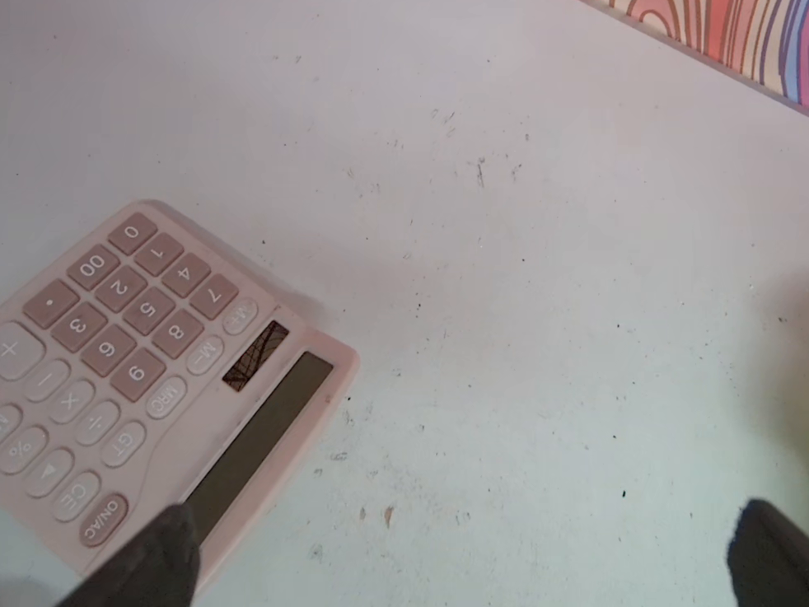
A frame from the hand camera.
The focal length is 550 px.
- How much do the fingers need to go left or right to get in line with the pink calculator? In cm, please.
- That's 13.3 centimetres to the left.
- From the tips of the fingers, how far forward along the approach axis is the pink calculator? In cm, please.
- 12.0 centimetres or so.
